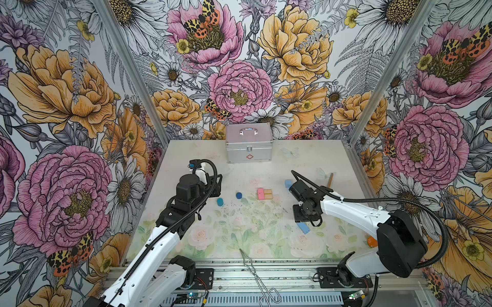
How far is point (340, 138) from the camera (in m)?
1.28
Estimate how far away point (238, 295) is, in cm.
72.7
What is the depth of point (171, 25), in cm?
78.2
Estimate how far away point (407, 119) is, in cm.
84.6
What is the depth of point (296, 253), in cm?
82.0
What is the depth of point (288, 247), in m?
0.83
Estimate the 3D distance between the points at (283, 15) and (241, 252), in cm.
97.4
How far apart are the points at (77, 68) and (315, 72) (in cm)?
93.4
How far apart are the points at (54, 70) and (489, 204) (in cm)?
130.1
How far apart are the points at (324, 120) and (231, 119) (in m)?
0.55
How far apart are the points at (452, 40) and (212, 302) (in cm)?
123.6
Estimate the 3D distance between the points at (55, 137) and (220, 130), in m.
0.75
